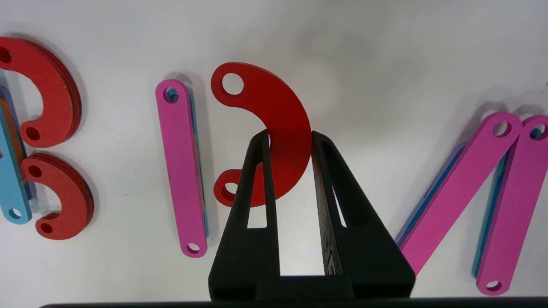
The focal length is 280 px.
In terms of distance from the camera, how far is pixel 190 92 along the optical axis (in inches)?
6.83

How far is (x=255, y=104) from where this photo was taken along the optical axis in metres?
0.121

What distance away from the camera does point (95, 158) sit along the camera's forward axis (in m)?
0.198

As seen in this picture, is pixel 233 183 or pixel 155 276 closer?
pixel 233 183

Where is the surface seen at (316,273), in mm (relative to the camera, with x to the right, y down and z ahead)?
(35, 95, 215)

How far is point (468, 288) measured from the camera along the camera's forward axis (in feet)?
0.677

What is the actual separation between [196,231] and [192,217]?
12 millimetres

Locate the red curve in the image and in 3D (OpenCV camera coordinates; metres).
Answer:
(274, 128), at (0.001, -0.010, 0.123)

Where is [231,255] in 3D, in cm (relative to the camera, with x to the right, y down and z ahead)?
(-1.0, 2.7, 7.2)

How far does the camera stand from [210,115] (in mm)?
178

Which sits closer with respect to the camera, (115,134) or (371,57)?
(371,57)

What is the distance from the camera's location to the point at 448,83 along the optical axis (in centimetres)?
15.7

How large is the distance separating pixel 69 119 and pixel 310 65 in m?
0.159

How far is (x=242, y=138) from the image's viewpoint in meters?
0.181

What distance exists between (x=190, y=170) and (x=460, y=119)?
0.170 m

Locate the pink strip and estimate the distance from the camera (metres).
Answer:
[182, 166], 0.180 metres

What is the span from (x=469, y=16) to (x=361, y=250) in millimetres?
147

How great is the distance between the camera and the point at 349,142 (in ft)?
0.575

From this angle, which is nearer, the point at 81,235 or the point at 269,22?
the point at 269,22
